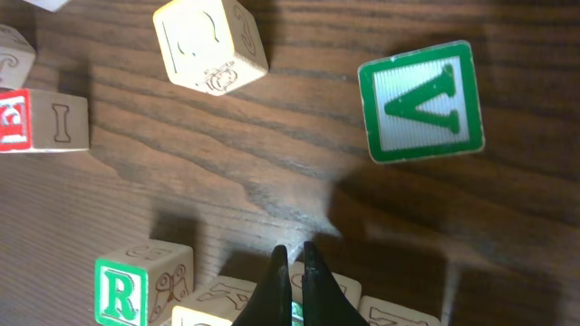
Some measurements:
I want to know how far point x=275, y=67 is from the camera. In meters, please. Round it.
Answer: 0.13 meters
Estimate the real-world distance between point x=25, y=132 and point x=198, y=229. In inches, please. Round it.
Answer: 4 inches
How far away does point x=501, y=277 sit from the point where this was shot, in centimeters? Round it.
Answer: 10 centimeters
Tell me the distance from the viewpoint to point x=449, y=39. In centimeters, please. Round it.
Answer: 10 centimeters
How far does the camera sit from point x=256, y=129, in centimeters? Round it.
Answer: 13 centimeters
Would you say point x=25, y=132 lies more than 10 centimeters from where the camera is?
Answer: Yes
